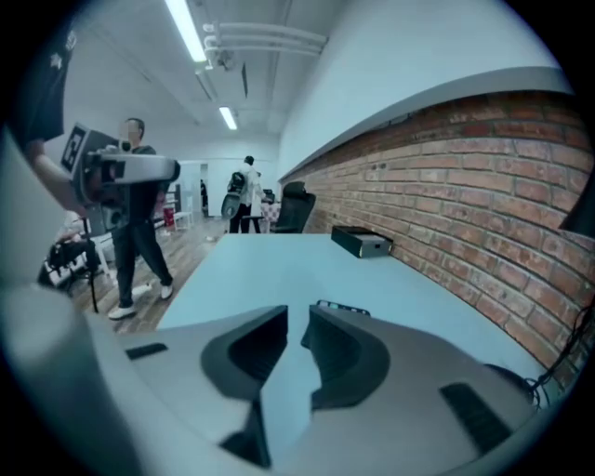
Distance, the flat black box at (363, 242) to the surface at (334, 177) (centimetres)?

Around 81.7 centimetres.

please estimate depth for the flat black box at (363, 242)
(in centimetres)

Around 52.5 centimetres.

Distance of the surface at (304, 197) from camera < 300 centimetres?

Yes.

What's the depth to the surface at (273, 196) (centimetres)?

Around 420.2 centimetres.

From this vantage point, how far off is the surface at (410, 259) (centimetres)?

Around 48.7 centimetres.

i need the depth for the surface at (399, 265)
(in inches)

Around 19.6 inches.

